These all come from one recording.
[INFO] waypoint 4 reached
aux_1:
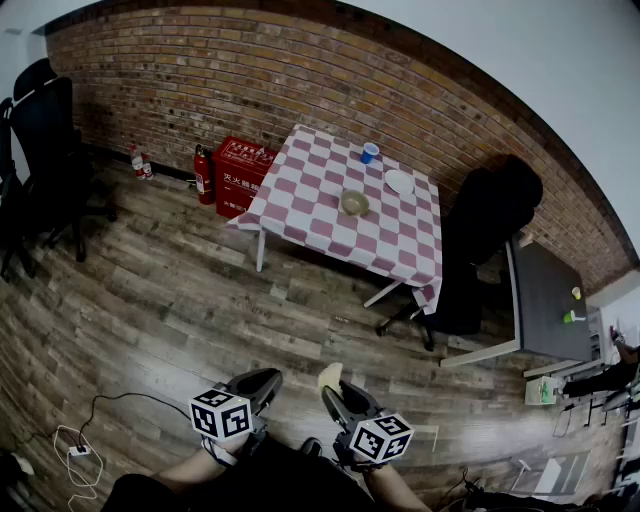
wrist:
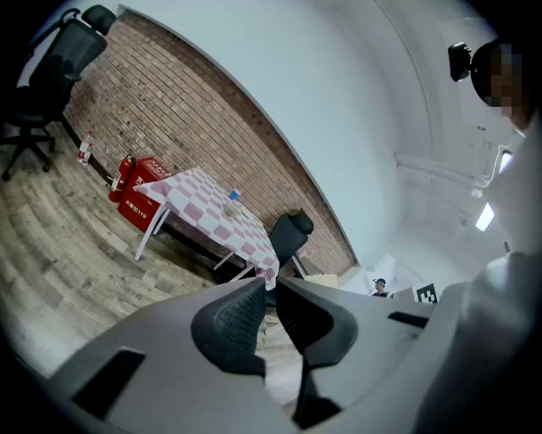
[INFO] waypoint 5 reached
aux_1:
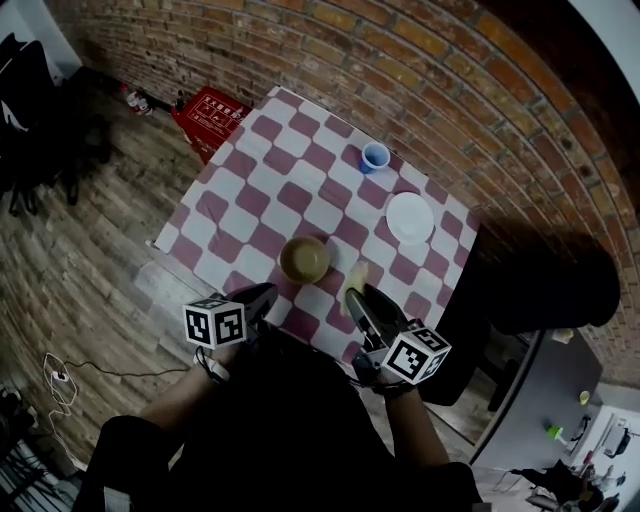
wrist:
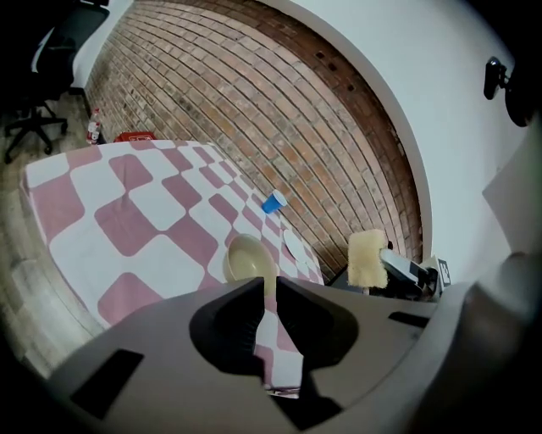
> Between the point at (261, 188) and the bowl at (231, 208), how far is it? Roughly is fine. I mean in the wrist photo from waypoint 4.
50 centimetres
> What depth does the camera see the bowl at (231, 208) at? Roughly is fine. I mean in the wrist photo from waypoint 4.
82 centimetres
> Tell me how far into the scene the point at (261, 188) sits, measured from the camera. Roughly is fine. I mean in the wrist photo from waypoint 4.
124 centimetres
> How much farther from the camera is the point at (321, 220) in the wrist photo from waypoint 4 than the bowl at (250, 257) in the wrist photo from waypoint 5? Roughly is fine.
141 centimetres
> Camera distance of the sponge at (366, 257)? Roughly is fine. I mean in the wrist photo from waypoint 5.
17 centimetres
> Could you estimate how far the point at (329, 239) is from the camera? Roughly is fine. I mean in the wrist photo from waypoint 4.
188 centimetres
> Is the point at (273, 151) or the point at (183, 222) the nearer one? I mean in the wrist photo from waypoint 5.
the point at (183, 222)
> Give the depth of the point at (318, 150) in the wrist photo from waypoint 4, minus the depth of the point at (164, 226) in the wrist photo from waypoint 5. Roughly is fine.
92 centimetres
